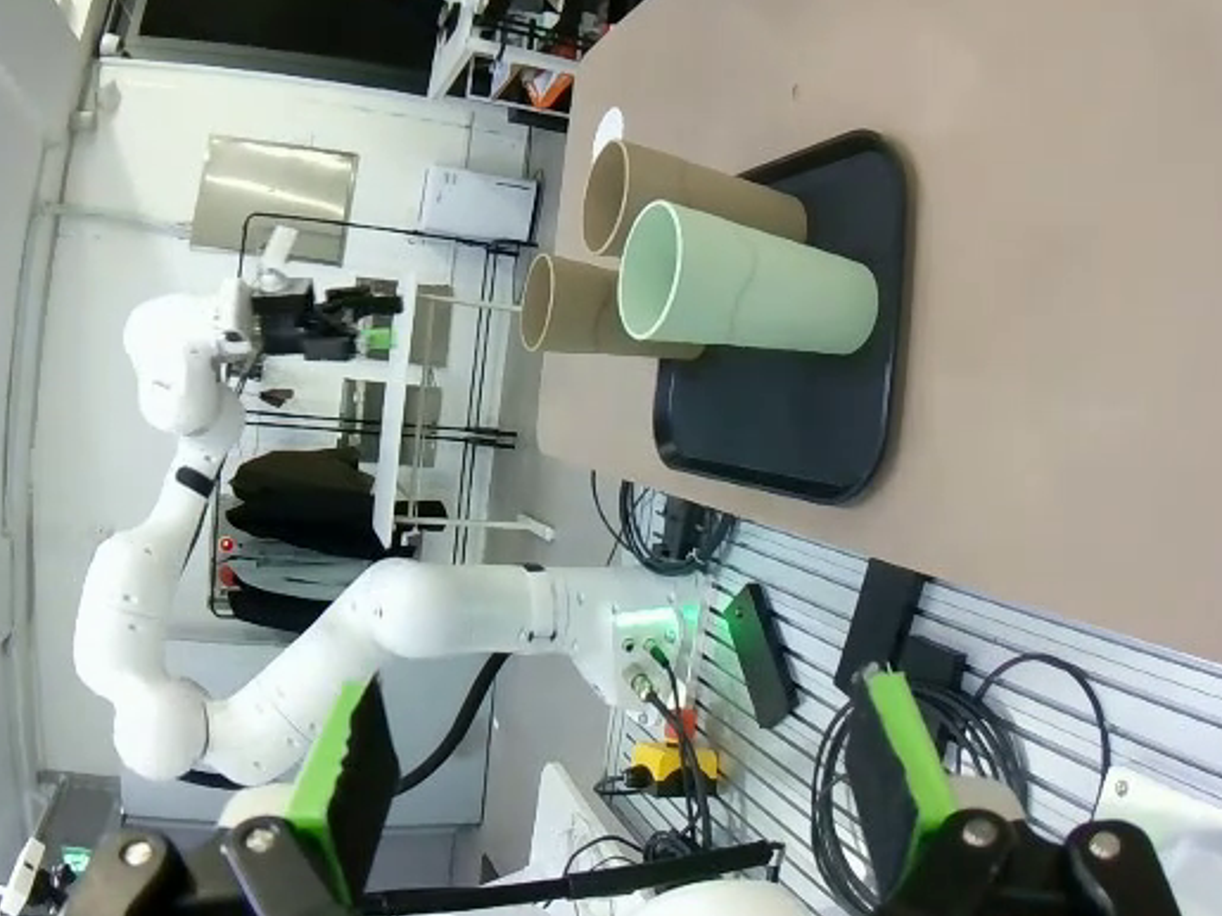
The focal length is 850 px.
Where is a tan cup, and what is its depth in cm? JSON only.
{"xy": [629, 174], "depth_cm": 55.6}
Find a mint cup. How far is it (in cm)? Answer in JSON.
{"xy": [708, 281], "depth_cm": 48.2}
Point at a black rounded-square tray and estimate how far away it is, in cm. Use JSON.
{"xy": [788, 423], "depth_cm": 63.3}
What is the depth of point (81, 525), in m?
3.972
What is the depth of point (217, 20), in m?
4.073
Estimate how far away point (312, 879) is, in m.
0.087
